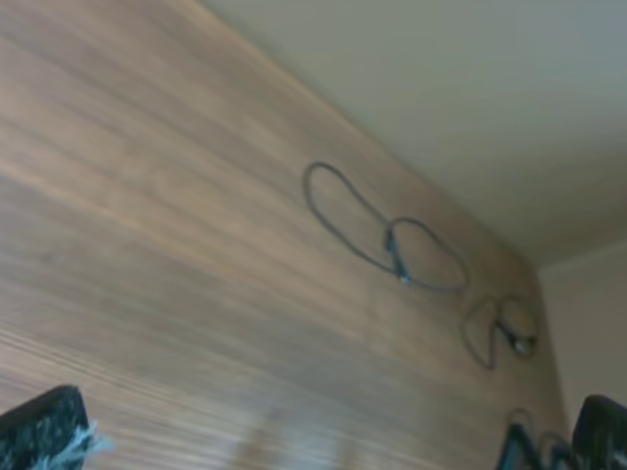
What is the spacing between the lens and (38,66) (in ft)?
1.639

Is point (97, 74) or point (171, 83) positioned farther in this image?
point (171, 83)

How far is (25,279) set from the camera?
1.368 feet

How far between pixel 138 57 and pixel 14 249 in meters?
0.278

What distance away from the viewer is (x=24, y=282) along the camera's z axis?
16.34 inches

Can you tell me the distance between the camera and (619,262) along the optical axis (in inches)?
41.40

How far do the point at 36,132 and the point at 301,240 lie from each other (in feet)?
1.036

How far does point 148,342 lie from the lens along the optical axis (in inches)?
18.32

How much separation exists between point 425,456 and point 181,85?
56.1cm

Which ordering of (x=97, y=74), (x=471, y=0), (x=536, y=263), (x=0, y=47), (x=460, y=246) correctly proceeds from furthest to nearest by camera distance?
(x=536, y=263) > (x=460, y=246) > (x=471, y=0) > (x=97, y=74) > (x=0, y=47)

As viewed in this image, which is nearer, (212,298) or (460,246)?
(212,298)

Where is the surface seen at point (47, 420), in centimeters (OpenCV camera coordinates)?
(-4.3, 3.0, 8.4)

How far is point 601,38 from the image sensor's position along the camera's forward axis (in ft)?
2.270

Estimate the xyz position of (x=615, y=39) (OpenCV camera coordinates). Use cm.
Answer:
(42.6, -27.5, 69.2)

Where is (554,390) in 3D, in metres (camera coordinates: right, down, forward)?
(0.477, 0.309, 0.979)

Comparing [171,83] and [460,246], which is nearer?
[171,83]

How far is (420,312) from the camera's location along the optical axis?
2.535 ft

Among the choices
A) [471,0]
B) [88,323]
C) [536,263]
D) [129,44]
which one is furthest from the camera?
[536,263]

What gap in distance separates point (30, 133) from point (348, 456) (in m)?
0.461

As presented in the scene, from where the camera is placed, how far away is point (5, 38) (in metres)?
0.487

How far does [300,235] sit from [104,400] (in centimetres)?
31.2

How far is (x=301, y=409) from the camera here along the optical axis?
54.9 centimetres

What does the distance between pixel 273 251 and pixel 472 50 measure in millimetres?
417
